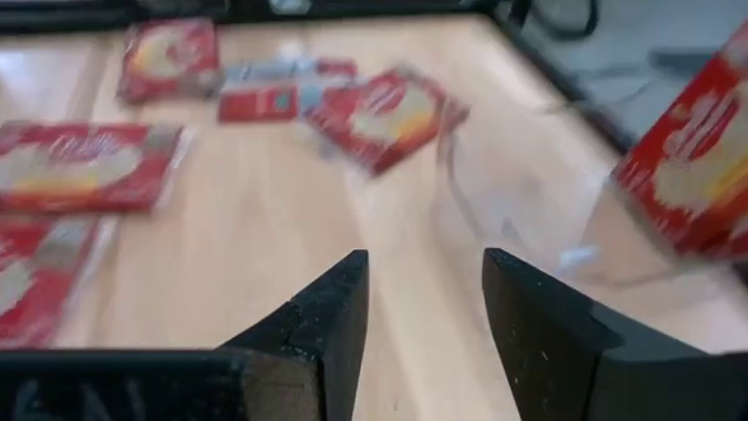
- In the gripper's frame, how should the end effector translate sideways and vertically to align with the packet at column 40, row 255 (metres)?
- Go 0.253 metres to the left and 0.085 metres down.
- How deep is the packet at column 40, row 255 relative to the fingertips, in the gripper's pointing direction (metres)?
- The packet at column 40, row 255 is 0.157 metres ahead.
